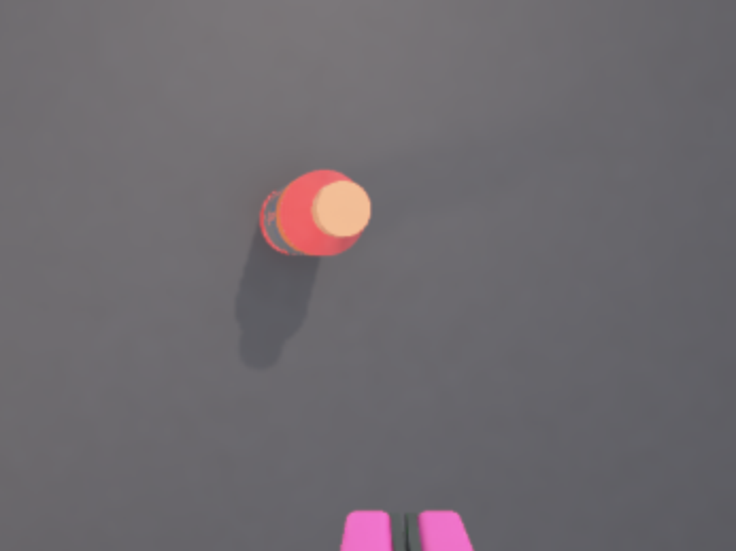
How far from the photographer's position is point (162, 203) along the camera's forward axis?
1.606 feet

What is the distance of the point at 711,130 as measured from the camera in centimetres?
62.1

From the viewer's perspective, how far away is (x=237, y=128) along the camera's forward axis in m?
0.50

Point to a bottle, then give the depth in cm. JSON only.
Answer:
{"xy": [315, 215], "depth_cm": 38.3}

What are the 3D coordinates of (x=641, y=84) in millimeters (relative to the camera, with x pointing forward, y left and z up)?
(599, -226, 158)

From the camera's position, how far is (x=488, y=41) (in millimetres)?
557

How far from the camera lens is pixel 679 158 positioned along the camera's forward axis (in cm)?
61.2

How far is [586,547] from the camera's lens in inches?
23.62

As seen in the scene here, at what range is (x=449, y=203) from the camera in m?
0.55

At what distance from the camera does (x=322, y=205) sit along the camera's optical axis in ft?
1.24

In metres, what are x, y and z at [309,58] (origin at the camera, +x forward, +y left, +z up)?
(0.517, 0.043, 0.157)
